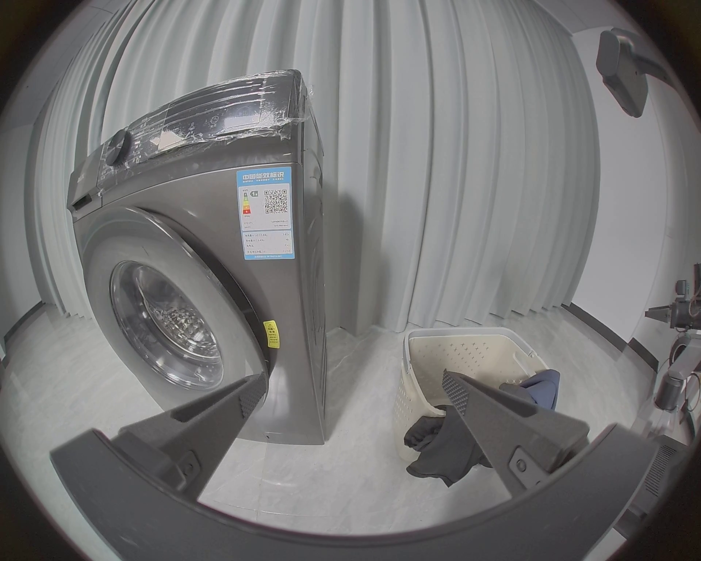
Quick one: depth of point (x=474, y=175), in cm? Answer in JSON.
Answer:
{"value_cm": 73.4}
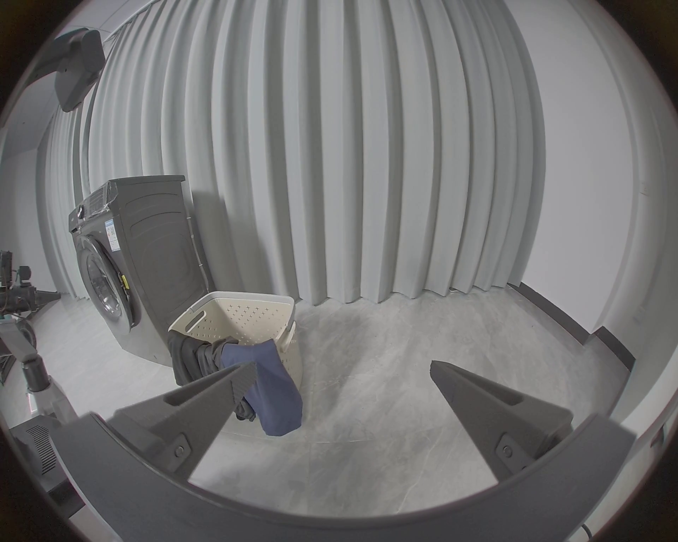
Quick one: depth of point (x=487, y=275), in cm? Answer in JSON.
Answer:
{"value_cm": 111.9}
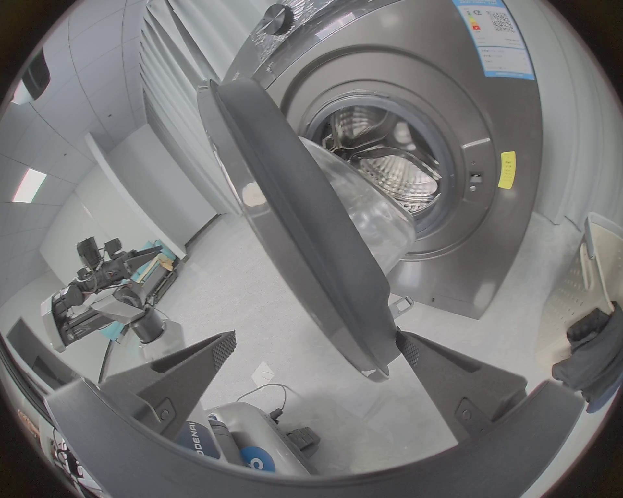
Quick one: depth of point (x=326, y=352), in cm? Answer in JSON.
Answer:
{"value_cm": 55.2}
